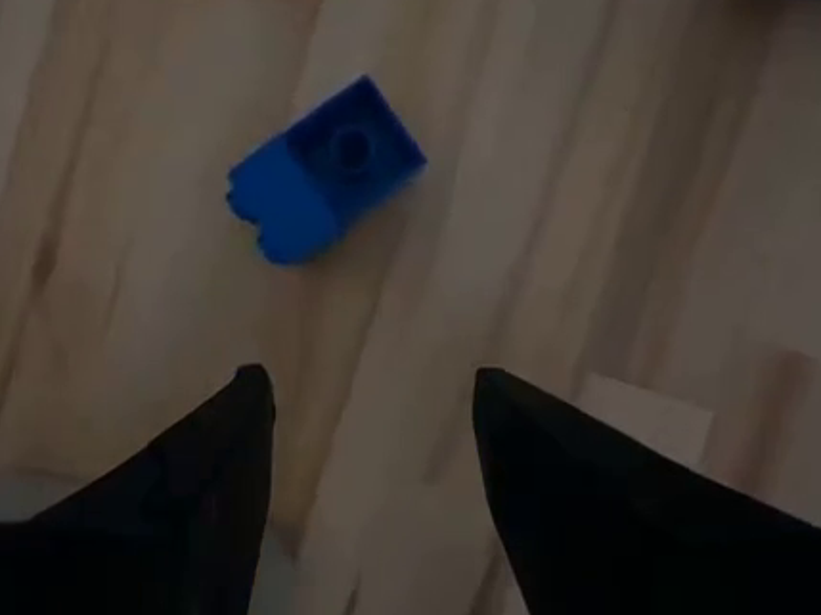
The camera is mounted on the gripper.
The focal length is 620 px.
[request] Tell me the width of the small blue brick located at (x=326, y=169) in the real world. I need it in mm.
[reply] 34 mm.
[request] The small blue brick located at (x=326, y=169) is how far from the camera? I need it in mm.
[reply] 181 mm.
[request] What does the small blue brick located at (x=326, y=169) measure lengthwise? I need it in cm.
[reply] 5.3 cm.
